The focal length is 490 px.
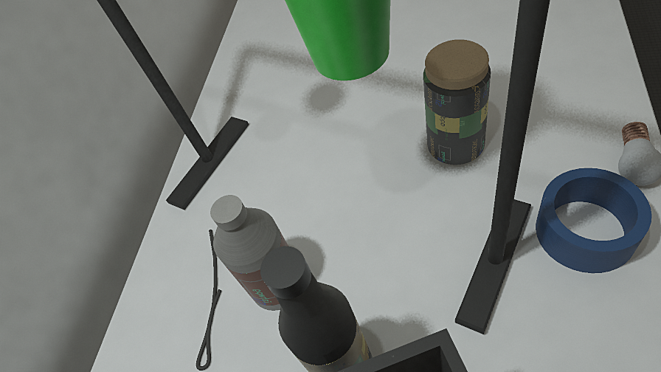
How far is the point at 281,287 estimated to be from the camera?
1.014 feet

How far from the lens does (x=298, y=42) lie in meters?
0.82

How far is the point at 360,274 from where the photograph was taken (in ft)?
1.83

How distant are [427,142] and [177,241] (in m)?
0.34

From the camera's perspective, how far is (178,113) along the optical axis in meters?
0.61

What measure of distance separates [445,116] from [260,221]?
23.7 cm

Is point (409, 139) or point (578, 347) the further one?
point (409, 139)

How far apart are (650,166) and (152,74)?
1.808 ft

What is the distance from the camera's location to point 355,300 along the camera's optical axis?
21.26 inches

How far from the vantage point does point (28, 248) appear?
52.1 cm

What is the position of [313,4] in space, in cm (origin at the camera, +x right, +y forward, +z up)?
(-1.1, 32.1, 11.8)

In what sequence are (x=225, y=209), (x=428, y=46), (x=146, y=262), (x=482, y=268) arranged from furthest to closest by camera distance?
(x=428, y=46)
(x=146, y=262)
(x=482, y=268)
(x=225, y=209)

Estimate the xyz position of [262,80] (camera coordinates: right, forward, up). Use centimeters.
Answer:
(-10.7, 78.4, 16.7)

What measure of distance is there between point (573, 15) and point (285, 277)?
2.126 ft

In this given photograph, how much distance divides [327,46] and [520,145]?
0.16 m

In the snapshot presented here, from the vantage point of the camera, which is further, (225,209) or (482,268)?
(482,268)

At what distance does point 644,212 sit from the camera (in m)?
0.48

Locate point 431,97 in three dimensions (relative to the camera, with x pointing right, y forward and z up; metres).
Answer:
(0.111, 0.537, 0.097)

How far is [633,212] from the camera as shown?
0.50 meters

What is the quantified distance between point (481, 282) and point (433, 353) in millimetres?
195

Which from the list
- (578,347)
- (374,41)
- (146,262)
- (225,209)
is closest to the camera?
(374,41)

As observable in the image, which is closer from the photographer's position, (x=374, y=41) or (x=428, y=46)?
(x=374, y=41)

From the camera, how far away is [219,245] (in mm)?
464
